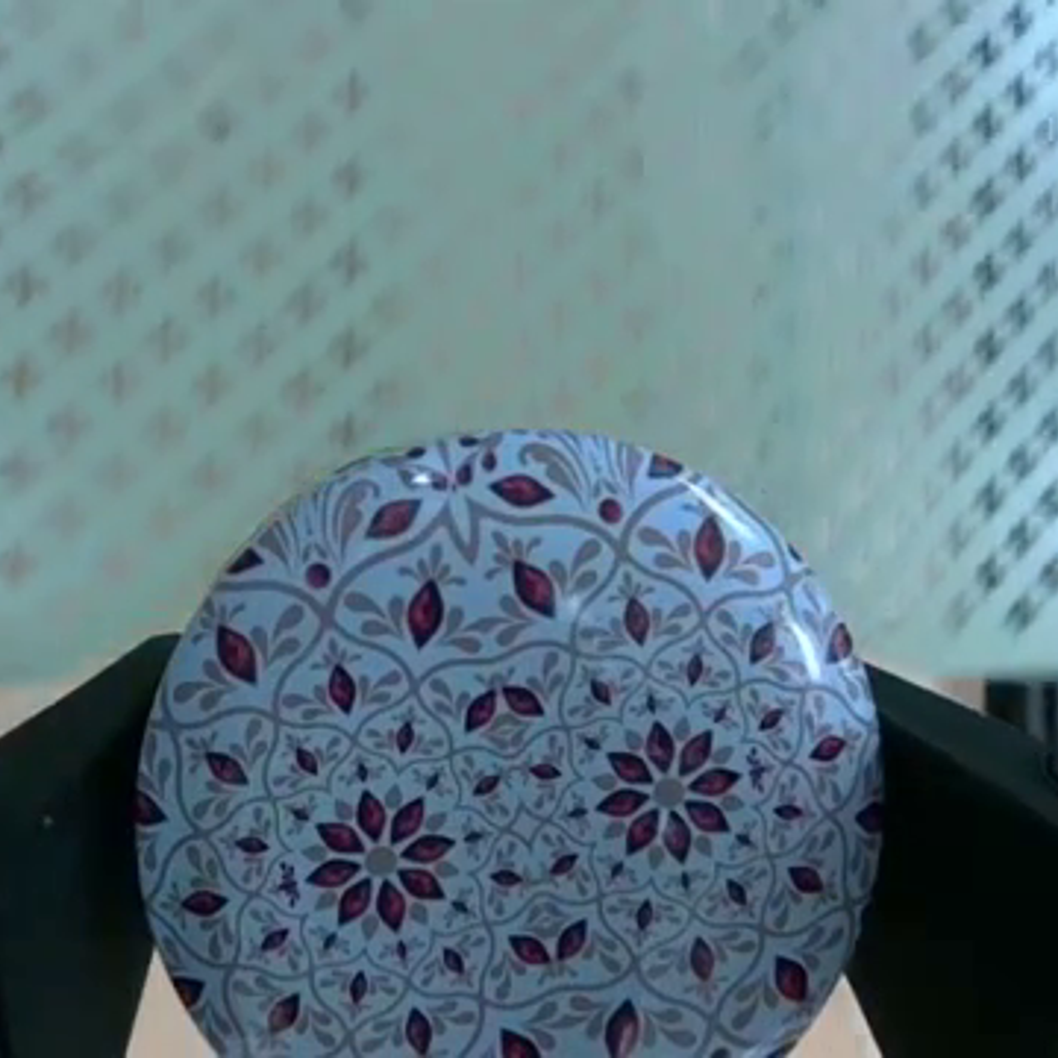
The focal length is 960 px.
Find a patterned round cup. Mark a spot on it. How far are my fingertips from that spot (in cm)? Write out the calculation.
Where the fingertips would meet: at (495, 690), depth ~ 10.9 cm
Patterned round cup: at (504, 745), depth ~ 7.6 cm
Forward = object depth - fingertip depth = 7.6 - 10.9 = -3.3 cm
Right of the fingertips ~ -0.3 cm
Down from the fingertips ~ -0.1 cm
Distance = sqrt(forward**2 + right**2 + down**2) = sqrt((-3.3)**2 + (-0.3)**2 + (-0.1)**2) = 3.3 cm
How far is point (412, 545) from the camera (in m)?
0.075
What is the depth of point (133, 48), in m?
0.171
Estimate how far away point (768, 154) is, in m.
0.193
